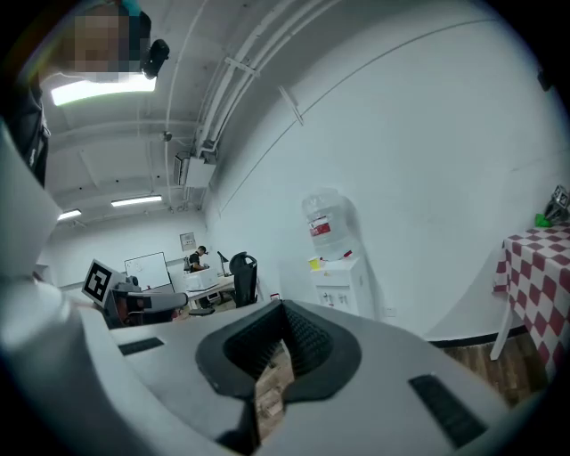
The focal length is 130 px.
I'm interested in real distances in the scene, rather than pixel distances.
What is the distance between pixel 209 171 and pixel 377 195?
2781mm

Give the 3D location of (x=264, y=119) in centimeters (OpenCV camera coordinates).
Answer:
(-26.2, -139.4, 135.4)

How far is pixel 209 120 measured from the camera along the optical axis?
1.229 meters

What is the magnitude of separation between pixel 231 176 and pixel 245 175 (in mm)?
533

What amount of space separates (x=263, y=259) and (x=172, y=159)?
2.648 meters

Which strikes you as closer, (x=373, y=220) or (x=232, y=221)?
(x=373, y=220)

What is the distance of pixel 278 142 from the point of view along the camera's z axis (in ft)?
4.157

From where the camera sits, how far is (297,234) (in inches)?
51.58

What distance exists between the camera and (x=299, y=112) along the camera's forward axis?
3.304 ft

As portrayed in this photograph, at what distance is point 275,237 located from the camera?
156.0 centimetres

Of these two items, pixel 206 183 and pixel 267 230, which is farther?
pixel 206 183

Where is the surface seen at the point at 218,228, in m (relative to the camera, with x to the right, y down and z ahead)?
(-1.613, -0.118, 3.056)

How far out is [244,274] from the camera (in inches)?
40.35

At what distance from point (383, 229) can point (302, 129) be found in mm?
1069

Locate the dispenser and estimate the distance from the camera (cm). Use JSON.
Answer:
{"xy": [345, 281], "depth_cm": 70.3}

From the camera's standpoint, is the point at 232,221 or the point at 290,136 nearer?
the point at 290,136

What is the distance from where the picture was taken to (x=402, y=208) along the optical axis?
2.124 ft

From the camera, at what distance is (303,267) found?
1324 mm
